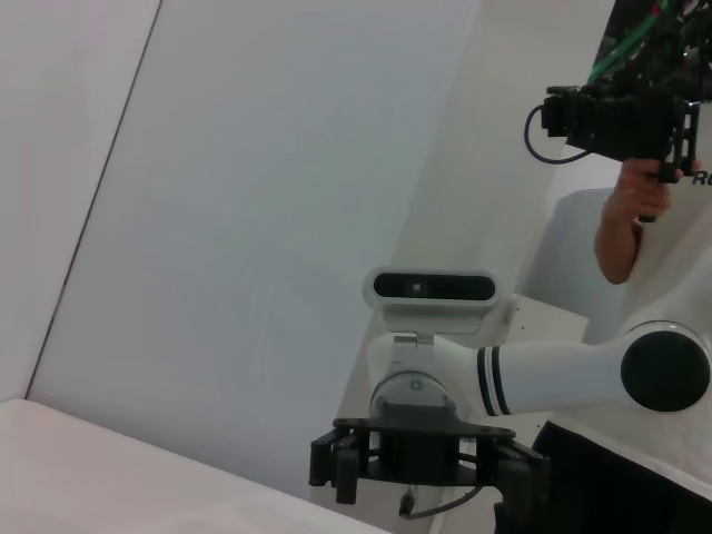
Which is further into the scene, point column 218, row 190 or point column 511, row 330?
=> point column 511, row 330
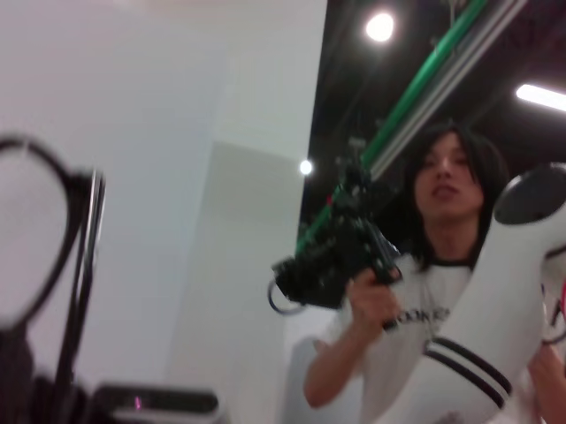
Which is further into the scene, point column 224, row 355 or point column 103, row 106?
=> point column 224, row 355
